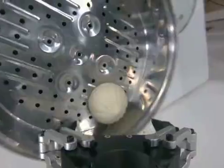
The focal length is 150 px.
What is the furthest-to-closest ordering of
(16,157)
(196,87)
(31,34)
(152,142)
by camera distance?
(196,87)
(16,157)
(31,34)
(152,142)

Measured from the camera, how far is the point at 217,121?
46.9 centimetres

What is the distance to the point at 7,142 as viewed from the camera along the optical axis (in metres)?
0.167

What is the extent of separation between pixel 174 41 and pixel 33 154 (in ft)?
0.874

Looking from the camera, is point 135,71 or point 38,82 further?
point 135,71

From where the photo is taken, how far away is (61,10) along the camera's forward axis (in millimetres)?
233

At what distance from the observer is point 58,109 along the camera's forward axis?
0.261m

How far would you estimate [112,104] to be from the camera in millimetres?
264

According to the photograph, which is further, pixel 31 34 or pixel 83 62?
pixel 83 62

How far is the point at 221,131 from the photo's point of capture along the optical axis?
43.2cm

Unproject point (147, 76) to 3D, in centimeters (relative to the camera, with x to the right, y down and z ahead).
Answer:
(7.0, -1.5, 30.3)

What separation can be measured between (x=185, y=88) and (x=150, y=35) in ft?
1.263

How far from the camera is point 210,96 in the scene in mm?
587

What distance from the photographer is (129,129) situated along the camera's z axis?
10.00 inches

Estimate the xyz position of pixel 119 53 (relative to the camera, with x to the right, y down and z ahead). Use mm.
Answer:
(14, -57, 289)

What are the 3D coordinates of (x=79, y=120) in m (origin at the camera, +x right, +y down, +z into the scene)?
(-0.062, 0.069, 0.281)

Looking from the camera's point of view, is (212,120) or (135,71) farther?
(212,120)

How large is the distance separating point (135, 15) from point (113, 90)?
0.488 feet

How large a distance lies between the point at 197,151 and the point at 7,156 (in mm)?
486

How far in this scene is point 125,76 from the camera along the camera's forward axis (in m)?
0.303

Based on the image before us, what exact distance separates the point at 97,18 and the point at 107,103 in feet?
0.482

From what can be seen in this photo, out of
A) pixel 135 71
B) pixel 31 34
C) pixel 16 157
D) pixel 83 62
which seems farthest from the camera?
pixel 16 157

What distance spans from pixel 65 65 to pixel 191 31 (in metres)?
0.510
